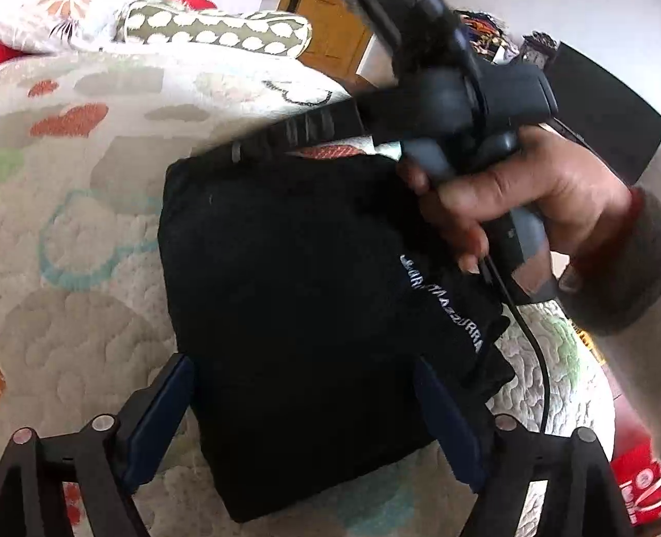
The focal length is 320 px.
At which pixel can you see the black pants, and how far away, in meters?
[300, 304], 0.131 meters

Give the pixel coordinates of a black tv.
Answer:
(600, 108)

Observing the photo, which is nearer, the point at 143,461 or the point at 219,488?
the point at 143,461

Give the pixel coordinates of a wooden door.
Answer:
[331, 26]

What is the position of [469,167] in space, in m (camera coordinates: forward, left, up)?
(0.117, -0.057, 0.041)

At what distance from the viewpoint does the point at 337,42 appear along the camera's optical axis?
2437mm

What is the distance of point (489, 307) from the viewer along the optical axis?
155 millimetres

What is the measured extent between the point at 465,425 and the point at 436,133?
8.8 cm

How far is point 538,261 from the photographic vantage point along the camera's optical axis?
0.143m

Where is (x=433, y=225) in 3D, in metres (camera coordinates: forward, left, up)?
(0.150, -0.051, 0.021)

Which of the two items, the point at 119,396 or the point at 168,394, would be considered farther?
the point at 119,396

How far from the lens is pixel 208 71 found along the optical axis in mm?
387

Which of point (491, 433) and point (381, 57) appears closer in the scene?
point (491, 433)

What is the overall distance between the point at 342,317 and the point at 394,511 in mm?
97

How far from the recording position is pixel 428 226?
162mm

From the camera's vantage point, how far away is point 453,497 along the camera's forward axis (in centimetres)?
12.6

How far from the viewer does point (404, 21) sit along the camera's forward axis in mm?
89

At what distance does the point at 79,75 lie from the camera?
0.887 ft

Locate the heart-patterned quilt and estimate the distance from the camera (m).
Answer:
(37, 222), 0.138 m

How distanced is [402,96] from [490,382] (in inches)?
6.21

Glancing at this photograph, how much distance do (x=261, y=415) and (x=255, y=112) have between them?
329mm
